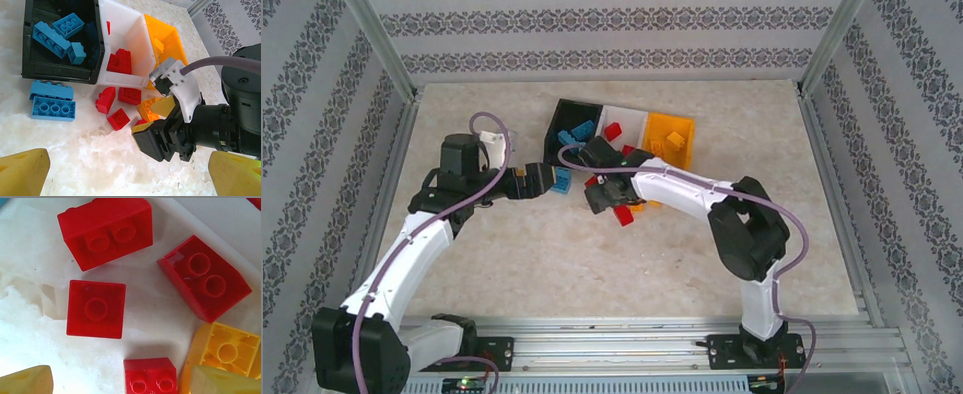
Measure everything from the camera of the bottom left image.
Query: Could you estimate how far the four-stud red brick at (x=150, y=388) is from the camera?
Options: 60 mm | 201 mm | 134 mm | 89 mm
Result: 134 mm
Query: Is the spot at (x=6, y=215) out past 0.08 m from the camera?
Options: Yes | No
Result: Yes
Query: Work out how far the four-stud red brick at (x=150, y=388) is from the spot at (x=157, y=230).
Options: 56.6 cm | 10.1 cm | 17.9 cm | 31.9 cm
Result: 10.1 cm
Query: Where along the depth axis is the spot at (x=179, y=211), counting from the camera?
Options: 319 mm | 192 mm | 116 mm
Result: 116 mm
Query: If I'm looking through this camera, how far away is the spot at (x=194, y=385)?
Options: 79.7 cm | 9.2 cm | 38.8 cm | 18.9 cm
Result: 9.2 cm
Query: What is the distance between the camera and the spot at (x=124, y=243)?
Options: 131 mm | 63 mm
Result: 131 mm
